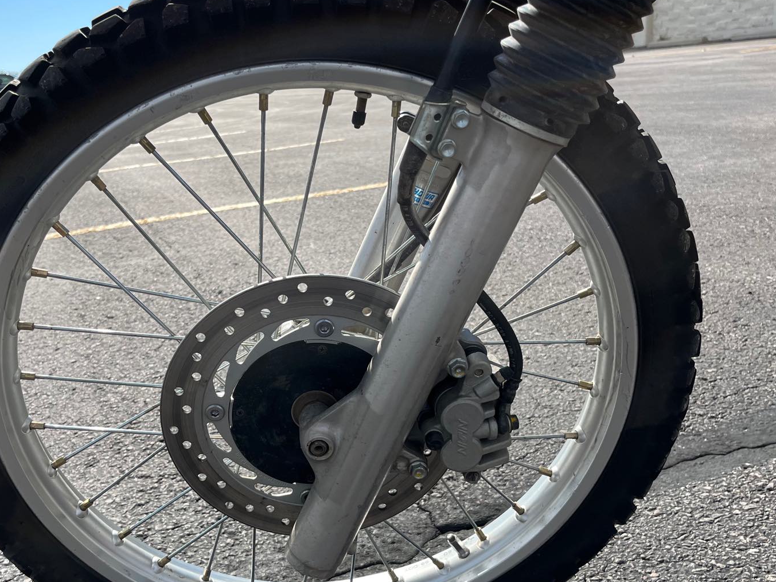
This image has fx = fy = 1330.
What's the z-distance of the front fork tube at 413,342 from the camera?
It's about 1.055 m away.
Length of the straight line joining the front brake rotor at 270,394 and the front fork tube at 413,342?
approx 0.155 m
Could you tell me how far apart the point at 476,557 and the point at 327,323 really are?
It comes to 0.265 m.
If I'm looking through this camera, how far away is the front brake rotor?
Looks like 1.146 m.
